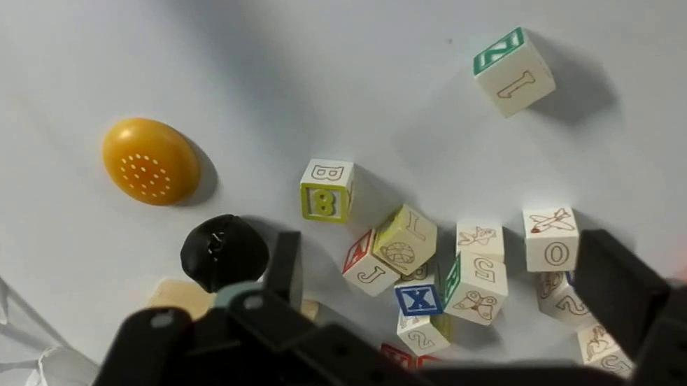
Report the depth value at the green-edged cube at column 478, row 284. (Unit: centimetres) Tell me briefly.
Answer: I'd estimate 30.6 cm.
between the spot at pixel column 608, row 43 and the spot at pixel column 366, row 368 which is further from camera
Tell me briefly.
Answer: The spot at pixel column 608, row 43, by depth.
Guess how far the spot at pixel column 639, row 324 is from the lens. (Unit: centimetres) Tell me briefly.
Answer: It's 12.8 cm away.
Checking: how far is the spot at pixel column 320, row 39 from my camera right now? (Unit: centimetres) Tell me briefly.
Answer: It's about 30.3 cm away.
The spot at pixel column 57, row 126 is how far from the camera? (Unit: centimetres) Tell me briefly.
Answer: The depth is 38.0 cm.
